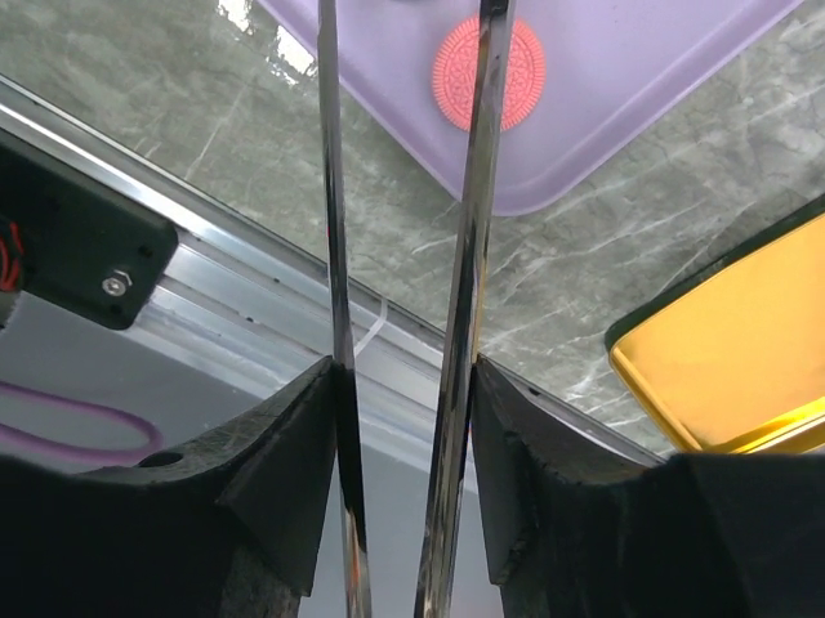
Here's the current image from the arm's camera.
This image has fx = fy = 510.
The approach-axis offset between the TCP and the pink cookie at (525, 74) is 4.5in.
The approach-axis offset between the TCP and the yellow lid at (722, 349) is 3.5in.
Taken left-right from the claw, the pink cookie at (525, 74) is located 1.7in right.
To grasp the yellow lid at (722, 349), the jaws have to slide right.
